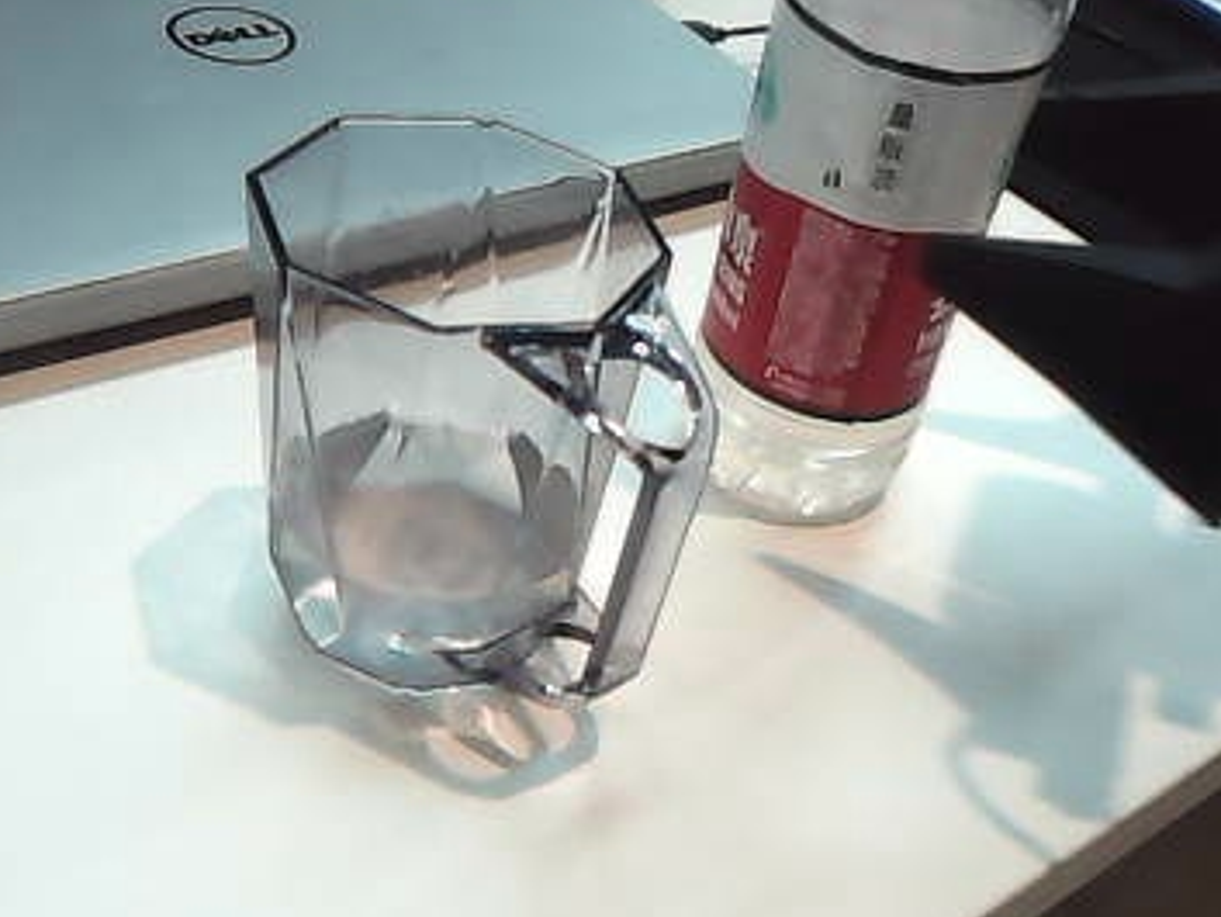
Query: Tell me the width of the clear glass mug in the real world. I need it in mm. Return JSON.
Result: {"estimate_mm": 88}
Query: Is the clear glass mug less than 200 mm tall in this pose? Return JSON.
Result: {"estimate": true}
